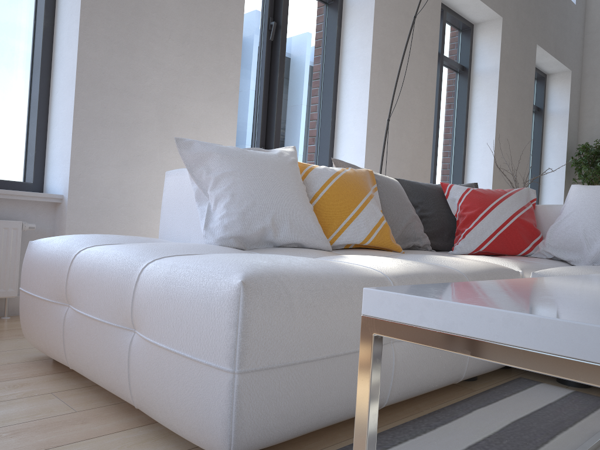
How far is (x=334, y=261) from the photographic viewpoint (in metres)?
1.43

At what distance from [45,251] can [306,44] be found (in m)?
3.16

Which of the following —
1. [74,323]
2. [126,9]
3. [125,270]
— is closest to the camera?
[125,270]

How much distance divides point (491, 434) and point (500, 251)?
142 cm

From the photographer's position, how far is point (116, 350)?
1.31 metres

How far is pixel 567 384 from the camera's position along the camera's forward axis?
1.89 metres

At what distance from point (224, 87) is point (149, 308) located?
2228 millimetres

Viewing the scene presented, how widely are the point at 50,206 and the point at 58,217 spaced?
3.1 inches

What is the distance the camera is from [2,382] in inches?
60.5

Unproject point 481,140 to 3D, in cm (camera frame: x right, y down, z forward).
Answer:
(207, -96, 590)

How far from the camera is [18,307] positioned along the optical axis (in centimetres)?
252

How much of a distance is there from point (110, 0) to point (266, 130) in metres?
1.58

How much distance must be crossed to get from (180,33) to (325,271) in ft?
7.29

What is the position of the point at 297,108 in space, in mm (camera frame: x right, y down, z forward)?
(-22, -958, 4260)

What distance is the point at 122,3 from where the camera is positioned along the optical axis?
269 centimetres

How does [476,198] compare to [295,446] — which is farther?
[476,198]

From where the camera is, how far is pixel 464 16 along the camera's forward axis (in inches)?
230

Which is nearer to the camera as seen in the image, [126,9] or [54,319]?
[54,319]

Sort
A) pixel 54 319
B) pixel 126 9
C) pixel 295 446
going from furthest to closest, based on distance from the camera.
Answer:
1. pixel 126 9
2. pixel 54 319
3. pixel 295 446

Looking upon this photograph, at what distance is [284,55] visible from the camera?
3.97 meters

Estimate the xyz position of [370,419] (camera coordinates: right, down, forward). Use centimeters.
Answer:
(8, 23, 62)

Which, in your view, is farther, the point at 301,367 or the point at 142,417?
the point at 142,417

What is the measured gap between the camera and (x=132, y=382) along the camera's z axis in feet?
4.11
